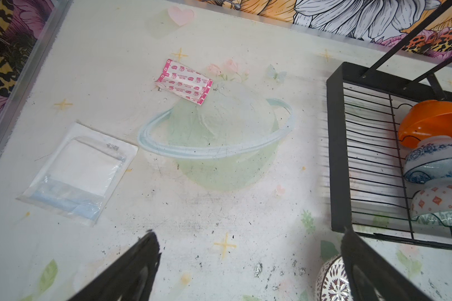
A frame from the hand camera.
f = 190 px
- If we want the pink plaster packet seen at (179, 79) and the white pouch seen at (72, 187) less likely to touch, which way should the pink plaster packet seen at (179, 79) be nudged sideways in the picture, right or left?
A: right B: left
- A
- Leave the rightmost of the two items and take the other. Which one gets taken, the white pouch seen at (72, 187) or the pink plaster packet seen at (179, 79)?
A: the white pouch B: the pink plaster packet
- A
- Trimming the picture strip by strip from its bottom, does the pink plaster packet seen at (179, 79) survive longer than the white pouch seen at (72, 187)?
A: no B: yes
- B
